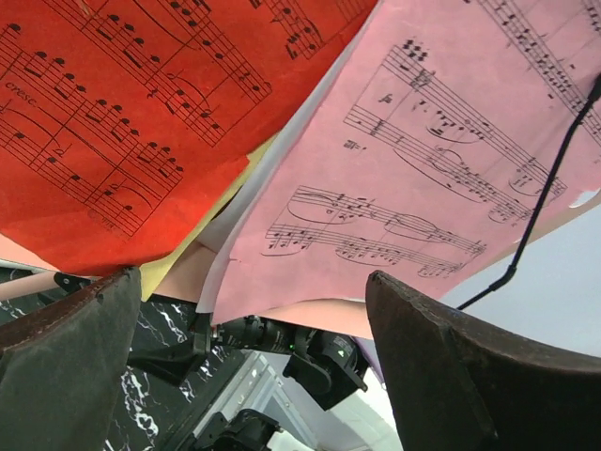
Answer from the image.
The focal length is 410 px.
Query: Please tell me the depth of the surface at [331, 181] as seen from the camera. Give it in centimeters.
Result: 16.8 centimeters.
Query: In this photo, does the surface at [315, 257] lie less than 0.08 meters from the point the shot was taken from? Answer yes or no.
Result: No.
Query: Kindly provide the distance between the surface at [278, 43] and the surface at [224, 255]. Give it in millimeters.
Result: 79 millimeters.
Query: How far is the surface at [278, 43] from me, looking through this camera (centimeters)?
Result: 12.3 centimeters.
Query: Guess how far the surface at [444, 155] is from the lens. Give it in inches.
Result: 7.5 inches.
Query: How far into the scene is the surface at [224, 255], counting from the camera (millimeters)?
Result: 159 millimeters.
